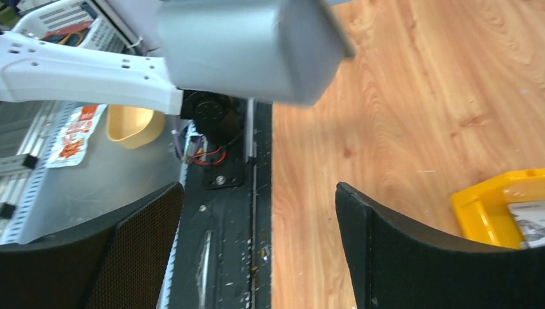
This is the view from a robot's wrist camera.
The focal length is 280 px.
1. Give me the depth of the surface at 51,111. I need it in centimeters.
Depth: 68.1 centimeters.
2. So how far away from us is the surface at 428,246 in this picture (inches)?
The surface at 428,246 sits about 2.6 inches away.
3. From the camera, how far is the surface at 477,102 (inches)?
It's 15.0 inches away.
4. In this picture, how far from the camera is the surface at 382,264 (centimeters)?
Maybe 8.8 centimeters.
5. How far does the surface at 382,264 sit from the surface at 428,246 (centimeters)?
Approximately 2.6 centimeters.
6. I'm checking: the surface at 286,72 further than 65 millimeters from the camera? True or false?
True.
